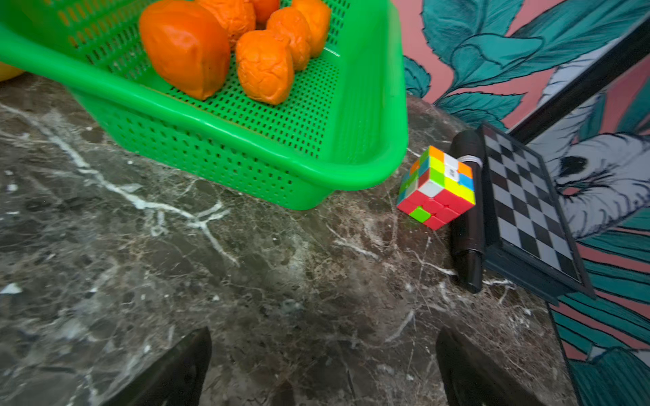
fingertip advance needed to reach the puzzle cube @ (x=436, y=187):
0.16 m
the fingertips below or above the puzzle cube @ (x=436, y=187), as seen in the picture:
below
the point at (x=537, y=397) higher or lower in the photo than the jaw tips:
lower
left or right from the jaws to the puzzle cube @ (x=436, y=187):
right
